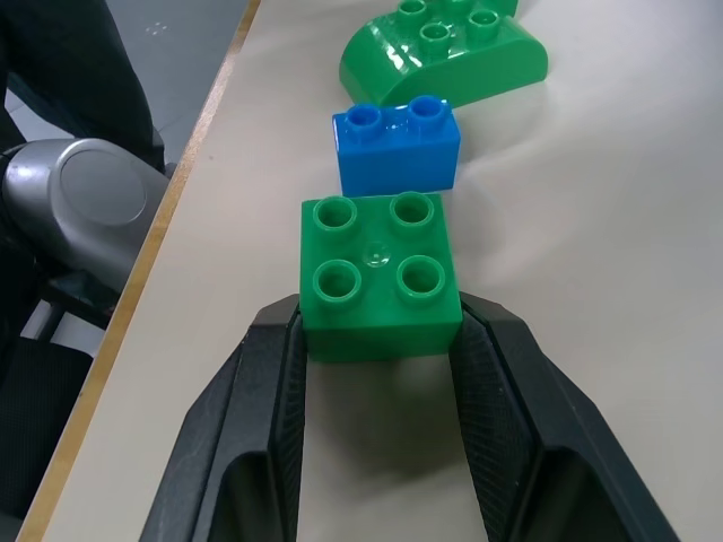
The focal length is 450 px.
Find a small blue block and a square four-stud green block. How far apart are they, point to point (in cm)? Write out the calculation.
Small blue block: pixel (394, 143), depth ~ 11.2 cm
Square four-stud green block: pixel (379, 278), depth ~ 8.6 cm
Difference across the image ~ 3.4 cm
Depth difference = 11.2 - 8.6 = 2.6 cm
Straight-line distance = sqrt(difference across the image**2 + depth difference**2) = sqrt(3.4**2 + 2.6**2) = 4.3 cm
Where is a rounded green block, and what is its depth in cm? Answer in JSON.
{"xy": [446, 51], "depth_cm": 12.9}
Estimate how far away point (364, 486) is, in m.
0.09
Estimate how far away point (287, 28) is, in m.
0.19
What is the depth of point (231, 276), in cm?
11.7
